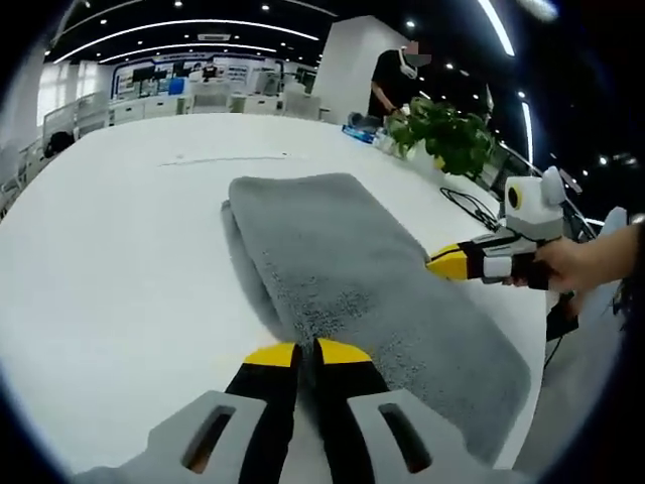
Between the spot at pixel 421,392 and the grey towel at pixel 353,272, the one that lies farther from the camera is the grey towel at pixel 353,272.
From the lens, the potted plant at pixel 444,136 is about 20.3 inches away.
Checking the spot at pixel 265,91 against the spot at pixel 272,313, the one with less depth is the spot at pixel 272,313.
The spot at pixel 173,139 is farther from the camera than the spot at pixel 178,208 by 6.8 inches.
